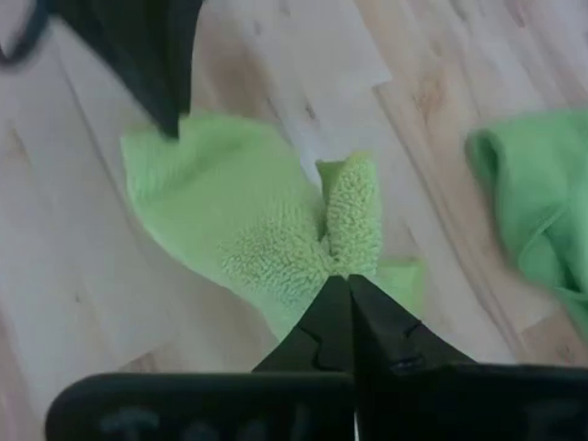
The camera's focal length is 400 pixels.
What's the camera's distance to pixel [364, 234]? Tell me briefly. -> Around 14.1 centimetres.
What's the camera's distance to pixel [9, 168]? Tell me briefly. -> Around 26.4 centimetres.
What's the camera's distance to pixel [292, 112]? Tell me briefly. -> Around 29.3 centimetres.
